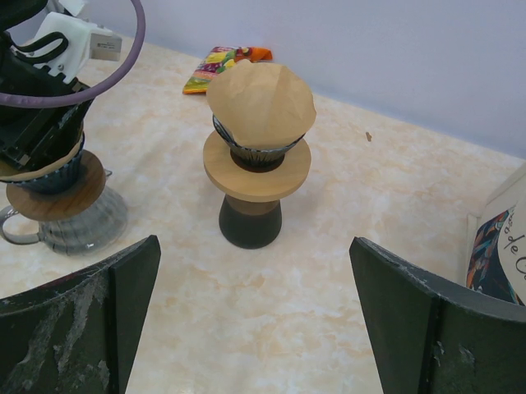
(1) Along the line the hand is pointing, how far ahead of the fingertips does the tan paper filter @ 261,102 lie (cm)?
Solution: 18.3 centimeters.
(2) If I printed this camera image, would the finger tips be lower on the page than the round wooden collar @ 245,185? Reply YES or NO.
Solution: YES.
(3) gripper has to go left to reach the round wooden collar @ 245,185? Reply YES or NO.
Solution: YES.
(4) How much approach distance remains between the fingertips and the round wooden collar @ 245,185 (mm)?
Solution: 144 millimeters.
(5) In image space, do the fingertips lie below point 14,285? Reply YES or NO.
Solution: NO.
